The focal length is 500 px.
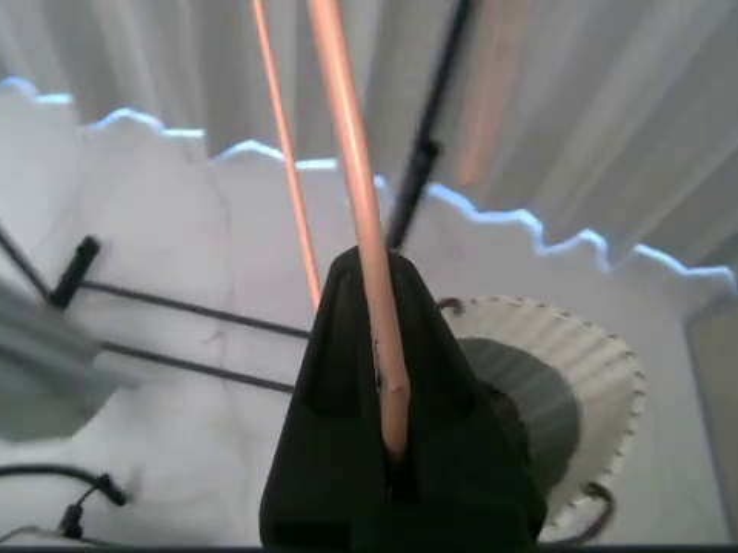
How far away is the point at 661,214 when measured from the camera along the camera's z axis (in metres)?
1.297

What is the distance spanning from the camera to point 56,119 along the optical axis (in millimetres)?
1430

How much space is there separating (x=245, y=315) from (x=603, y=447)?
81.0 centimetres

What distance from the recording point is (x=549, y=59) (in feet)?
3.482

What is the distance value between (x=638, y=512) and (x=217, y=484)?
921mm

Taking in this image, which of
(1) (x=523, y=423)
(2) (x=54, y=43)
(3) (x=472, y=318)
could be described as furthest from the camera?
(2) (x=54, y=43)

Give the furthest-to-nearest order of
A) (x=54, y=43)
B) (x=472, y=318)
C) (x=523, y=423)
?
1. (x=54, y=43)
2. (x=523, y=423)
3. (x=472, y=318)

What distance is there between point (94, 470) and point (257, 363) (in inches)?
16.01

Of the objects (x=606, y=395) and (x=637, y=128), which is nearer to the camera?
(x=606, y=395)

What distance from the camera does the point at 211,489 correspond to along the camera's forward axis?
3.291 feet

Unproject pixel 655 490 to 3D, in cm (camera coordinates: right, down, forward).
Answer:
(64.3, 48.4, 116.8)

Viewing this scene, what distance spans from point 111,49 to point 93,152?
11.68 inches

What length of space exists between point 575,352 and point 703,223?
745mm

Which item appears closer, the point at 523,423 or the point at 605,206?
the point at 523,423

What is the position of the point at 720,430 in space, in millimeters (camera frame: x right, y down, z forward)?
(831, 368, 1243)

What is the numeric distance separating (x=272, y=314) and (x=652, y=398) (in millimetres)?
968

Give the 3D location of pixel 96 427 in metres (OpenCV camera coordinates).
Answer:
(-0.591, 0.328, 1.020)

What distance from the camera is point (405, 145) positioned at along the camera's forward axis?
1.316 metres

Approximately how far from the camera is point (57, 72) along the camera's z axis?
136.5 centimetres

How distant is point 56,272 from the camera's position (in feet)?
3.888

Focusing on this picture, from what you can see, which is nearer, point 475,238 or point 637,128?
point 637,128

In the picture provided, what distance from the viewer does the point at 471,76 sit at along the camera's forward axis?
1.122m

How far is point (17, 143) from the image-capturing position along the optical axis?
136.1cm
